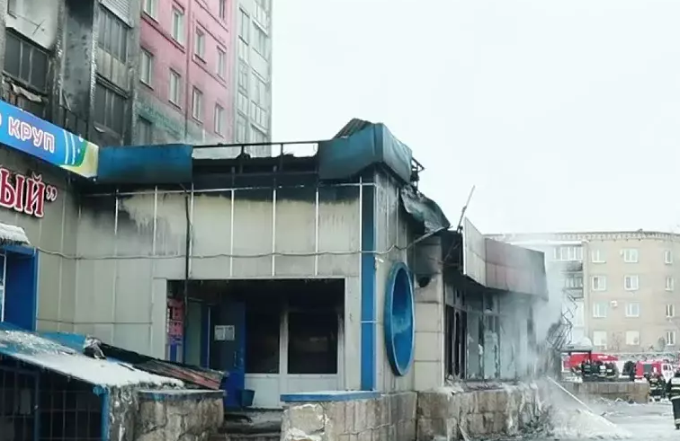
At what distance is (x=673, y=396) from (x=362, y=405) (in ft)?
45.5

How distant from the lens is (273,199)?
58.9ft

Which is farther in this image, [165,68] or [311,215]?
[165,68]

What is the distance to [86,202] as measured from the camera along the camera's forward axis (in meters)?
18.8

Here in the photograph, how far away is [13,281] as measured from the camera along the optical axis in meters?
16.9

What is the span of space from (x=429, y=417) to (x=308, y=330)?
127 inches

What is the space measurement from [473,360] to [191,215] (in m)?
10.4

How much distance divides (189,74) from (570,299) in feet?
57.4

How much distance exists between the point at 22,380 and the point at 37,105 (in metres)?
12.0

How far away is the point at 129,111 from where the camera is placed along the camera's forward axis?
30458 mm

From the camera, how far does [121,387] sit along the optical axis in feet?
45.5

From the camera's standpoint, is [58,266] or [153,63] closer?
[58,266]

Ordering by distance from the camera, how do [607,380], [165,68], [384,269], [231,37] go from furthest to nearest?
[607,380] → [231,37] → [165,68] → [384,269]

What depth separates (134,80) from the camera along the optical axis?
100 feet

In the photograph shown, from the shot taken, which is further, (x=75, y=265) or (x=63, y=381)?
(x=75, y=265)

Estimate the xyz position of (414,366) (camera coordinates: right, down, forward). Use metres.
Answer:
(1.63, 3.22, 19.78)

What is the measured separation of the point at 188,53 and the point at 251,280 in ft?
65.3

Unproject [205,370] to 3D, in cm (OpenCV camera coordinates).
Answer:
(-268, 300, 1807)

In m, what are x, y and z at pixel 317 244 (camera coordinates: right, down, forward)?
(-0.44, 0.47, 17.61)

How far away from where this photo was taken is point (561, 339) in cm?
3379

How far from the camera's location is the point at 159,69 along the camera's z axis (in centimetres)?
3340

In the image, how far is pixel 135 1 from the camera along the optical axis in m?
31.1

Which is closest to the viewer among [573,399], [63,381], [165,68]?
[63,381]
